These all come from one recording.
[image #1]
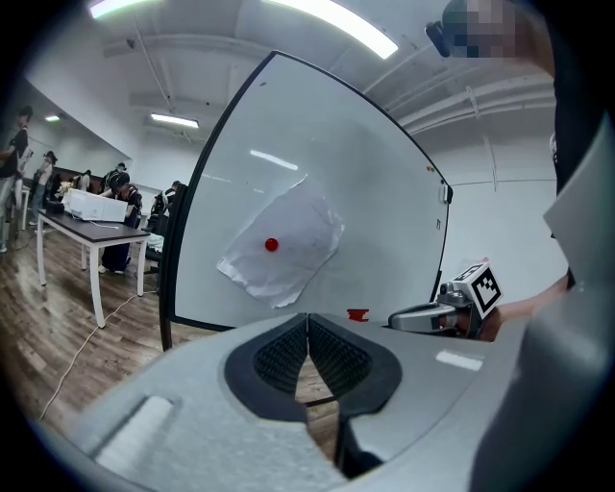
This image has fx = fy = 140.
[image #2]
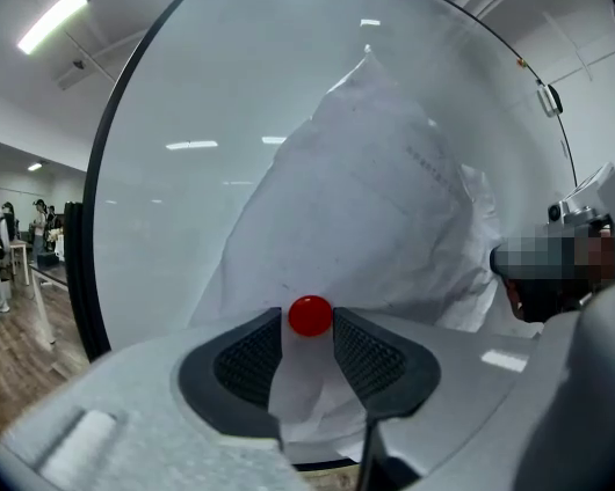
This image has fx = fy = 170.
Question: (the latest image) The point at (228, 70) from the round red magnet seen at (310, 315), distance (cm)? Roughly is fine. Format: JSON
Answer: {"estimate_cm": 22}

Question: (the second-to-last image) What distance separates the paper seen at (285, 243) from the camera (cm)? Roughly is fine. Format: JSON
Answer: {"estimate_cm": 35}

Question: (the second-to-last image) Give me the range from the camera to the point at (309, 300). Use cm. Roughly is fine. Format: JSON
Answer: {"estimate_cm": 40}

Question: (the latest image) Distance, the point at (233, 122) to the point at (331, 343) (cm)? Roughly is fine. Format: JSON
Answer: {"estimate_cm": 18}

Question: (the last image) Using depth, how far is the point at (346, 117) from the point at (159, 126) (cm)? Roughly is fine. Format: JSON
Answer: {"estimate_cm": 16}

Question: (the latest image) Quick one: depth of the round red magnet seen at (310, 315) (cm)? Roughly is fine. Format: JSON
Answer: {"estimate_cm": 12}

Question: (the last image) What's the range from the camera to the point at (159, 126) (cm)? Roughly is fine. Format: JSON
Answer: {"estimate_cm": 10}

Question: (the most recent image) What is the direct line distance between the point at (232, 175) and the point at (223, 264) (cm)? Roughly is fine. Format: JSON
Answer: {"estimate_cm": 6}

